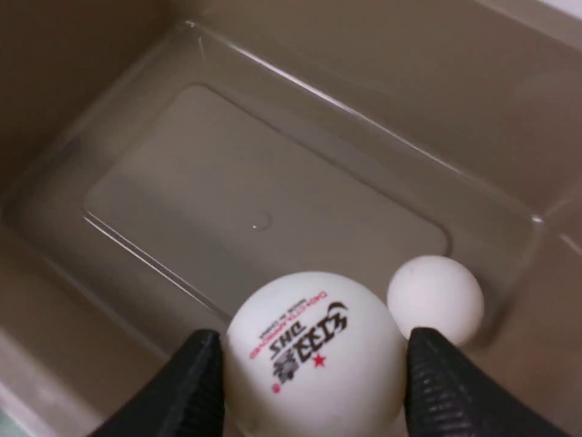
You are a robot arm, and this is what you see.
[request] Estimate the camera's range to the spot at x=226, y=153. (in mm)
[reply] 300
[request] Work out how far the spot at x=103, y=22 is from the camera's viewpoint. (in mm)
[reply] 299
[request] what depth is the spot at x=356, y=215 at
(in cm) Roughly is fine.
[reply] 28
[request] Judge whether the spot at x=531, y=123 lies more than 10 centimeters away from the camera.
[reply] Yes
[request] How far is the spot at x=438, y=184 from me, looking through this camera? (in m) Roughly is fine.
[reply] 0.29
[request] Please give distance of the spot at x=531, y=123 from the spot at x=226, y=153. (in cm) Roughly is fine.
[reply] 15
